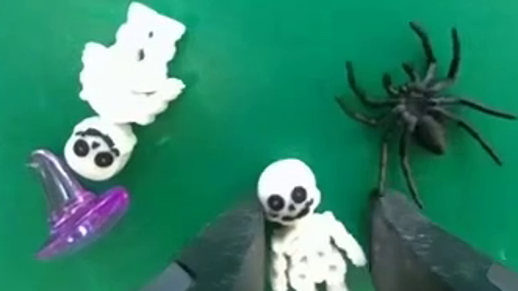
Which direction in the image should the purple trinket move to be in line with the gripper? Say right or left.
Right.

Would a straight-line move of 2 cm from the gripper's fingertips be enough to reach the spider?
No.

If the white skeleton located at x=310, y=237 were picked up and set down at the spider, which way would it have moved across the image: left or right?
Right.

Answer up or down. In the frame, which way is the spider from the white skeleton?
Up.

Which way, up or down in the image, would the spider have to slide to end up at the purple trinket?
Down.

